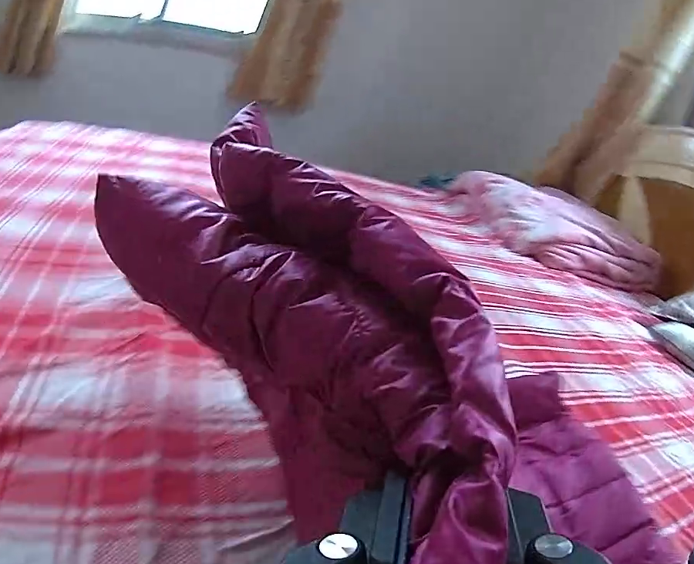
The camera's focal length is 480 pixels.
1. What distance is the surface at (235, 490) from the camera at (mm)? Leave out the unit.
284
2. What distance is the surface at (180, 417) from the camera at (mm)? Leave out the unit.
333
3. What distance is the surface at (406, 136) from the camera at (mm)? Leave out the unit.
2303
4. What distance is the surface at (488, 191) from the camera at (mm)? Leave out the unit.
1274
